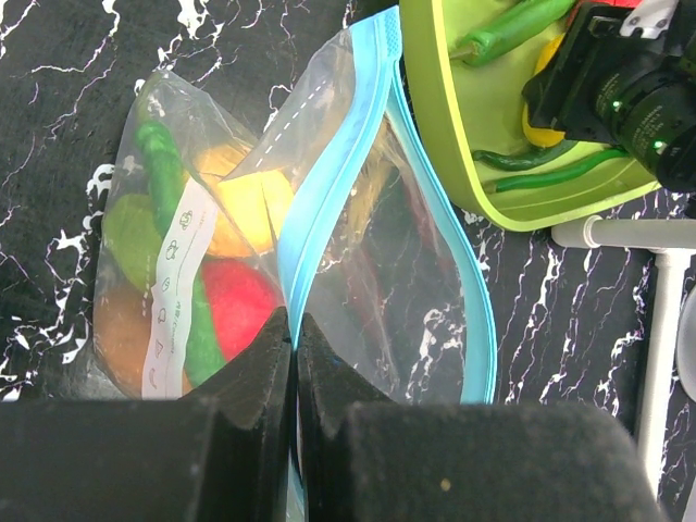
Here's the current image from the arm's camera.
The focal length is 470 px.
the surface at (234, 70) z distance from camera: 37cm.
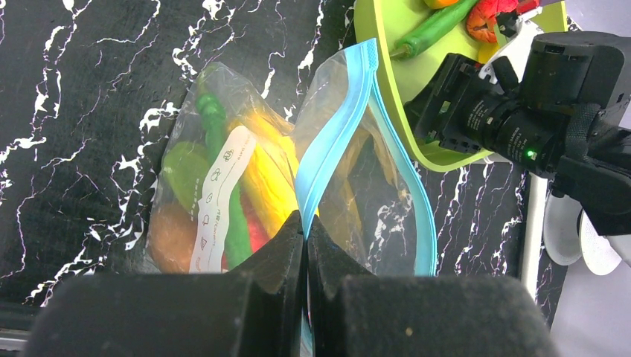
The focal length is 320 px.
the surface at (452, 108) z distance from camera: 35cm.
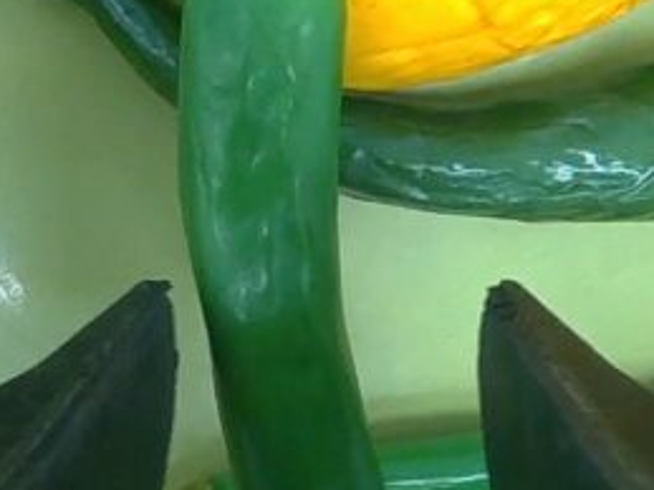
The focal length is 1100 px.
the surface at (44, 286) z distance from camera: 20cm.
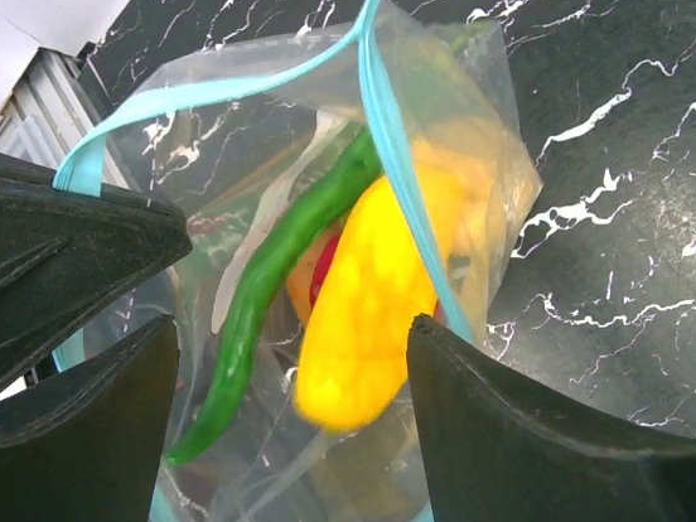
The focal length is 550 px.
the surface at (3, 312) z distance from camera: 13cm.
